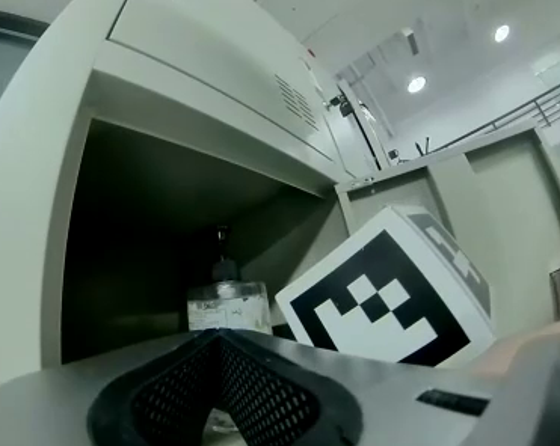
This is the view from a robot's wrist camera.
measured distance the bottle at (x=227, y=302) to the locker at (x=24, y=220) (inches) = 6
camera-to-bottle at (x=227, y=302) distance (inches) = 6
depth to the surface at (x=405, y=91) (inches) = 185
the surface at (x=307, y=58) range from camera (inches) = 18
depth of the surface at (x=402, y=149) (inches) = 221
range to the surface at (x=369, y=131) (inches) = 23
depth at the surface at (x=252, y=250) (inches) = 14
